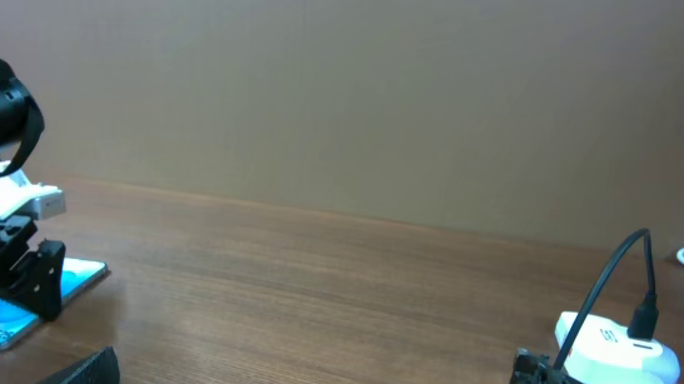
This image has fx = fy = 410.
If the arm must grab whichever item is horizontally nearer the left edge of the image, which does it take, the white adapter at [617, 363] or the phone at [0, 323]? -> The phone.
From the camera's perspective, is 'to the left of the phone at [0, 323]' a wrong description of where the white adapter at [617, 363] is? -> Yes.
